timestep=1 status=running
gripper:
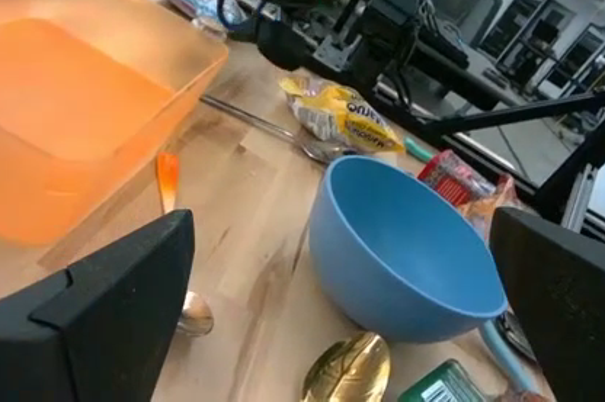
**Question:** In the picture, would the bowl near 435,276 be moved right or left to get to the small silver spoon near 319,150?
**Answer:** left

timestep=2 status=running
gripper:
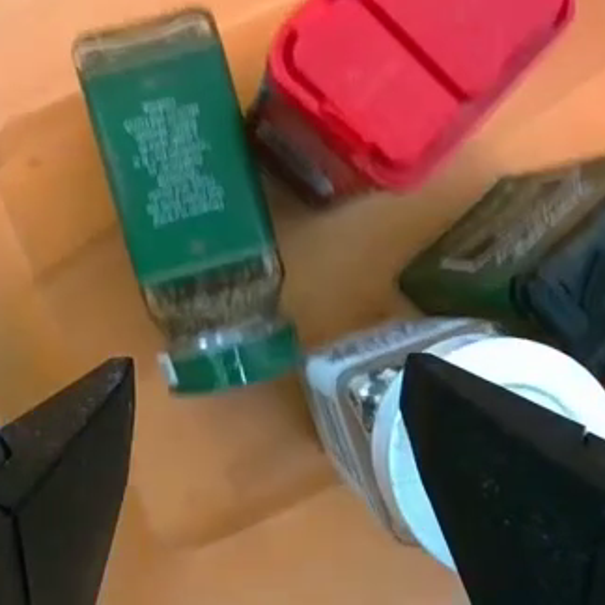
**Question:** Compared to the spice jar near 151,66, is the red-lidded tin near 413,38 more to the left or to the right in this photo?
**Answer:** right

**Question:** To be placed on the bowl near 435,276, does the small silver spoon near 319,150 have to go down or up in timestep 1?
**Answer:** down

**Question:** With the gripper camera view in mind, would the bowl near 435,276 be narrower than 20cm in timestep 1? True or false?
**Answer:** true

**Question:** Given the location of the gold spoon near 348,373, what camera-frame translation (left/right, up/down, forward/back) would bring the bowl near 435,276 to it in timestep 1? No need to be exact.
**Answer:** left 8cm, down 2cm and back 13cm

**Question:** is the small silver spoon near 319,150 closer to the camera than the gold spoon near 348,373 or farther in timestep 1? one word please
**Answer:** farther

